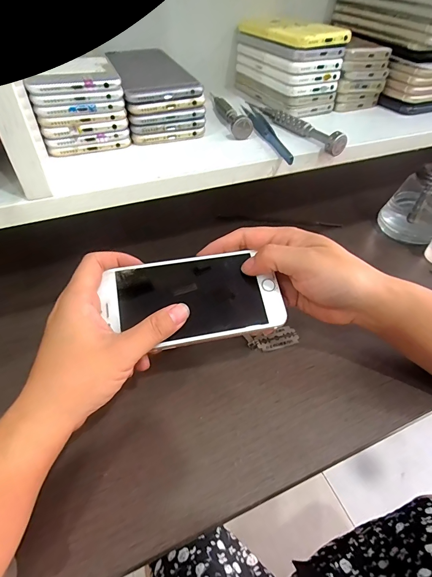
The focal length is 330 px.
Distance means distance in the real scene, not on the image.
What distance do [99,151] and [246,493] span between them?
0.918 ft

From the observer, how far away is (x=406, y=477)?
3.324 feet

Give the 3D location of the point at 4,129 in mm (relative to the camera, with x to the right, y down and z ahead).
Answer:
(-119, -90, 184)

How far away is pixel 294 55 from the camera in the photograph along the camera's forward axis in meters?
0.297

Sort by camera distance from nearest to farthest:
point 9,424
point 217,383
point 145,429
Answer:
point 9,424
point 145,429
point 217,383

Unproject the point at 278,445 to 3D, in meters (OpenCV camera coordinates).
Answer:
(0.046, 0.116, 0.242)

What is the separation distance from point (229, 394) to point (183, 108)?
0.239 metres

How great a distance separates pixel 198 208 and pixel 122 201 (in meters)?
0.202

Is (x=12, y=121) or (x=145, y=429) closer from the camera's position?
(x=12, y=121)

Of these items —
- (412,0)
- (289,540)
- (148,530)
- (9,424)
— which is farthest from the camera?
(289,540)

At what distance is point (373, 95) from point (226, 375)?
332 millimetres

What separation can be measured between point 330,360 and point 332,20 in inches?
15.86

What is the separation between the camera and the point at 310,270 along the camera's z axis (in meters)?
0.223

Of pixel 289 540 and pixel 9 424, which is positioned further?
pixel 289 540

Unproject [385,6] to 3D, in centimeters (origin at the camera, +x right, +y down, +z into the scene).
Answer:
(17.1, -28.4, 33.0)

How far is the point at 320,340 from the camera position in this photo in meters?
0.309

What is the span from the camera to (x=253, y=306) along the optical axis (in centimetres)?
24.6

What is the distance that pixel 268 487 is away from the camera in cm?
22.2

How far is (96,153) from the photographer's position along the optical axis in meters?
0.266

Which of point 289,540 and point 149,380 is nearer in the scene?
point 149,380

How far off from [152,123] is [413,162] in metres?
0.321

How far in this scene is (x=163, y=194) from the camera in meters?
0.254

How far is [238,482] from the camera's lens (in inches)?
8.86
